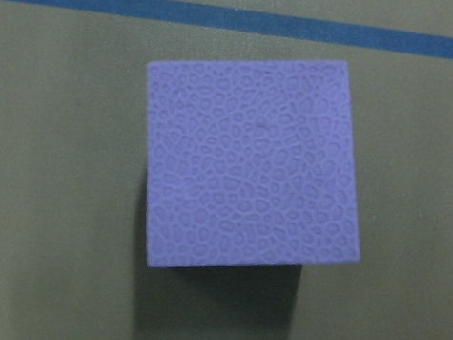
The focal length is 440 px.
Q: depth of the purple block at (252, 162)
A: Around 12.8 centimeters.
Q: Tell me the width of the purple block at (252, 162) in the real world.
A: Around 6.0 centimeters.
